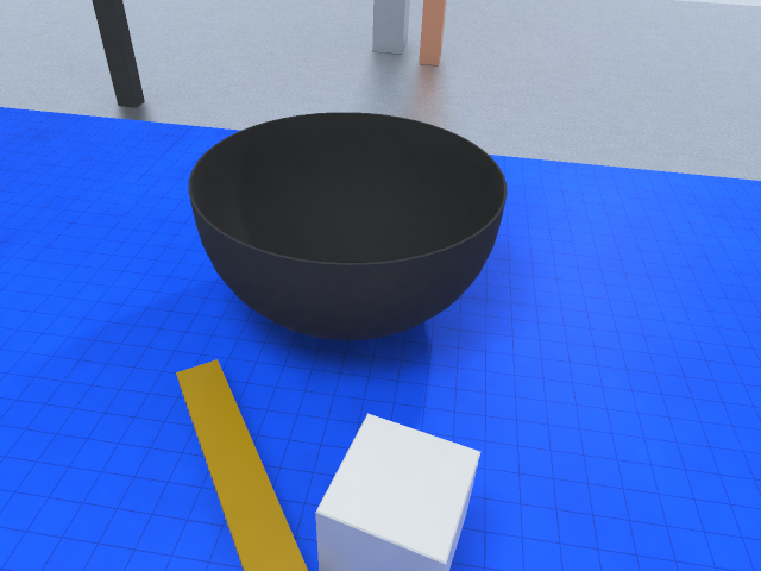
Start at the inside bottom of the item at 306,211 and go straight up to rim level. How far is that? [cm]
8.5cm

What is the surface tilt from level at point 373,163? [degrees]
77 degrees

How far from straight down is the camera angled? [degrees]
52 degrees

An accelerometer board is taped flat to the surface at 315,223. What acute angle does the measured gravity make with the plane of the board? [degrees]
46 degrees

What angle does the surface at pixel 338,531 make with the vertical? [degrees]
0 degrees

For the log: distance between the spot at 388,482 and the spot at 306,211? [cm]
22.7cm

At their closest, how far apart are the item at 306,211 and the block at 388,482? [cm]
5.0cm

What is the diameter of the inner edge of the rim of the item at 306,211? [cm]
16.6cm

